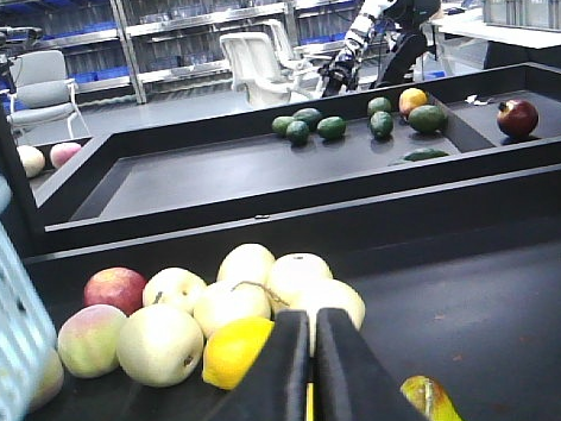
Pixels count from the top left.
depth order the point at (x=112, y=211) vs the point at (x=113, y=174) - farther: The point at (x=113, y=174)
depth order the point at (x=495, y=20) vs the point at (x=250, y=150) - farther: The point at (x=495, y=20)
depth order the point at (x=93, y=350) vs the point at (x=500, y=203) - farther: The point at (x=500, y=203)
depth to the point at (x=298, y=376): 0.09 m
distance between the point at (x=93, y=350) and the point at (x=112, y=211): 0.60 m
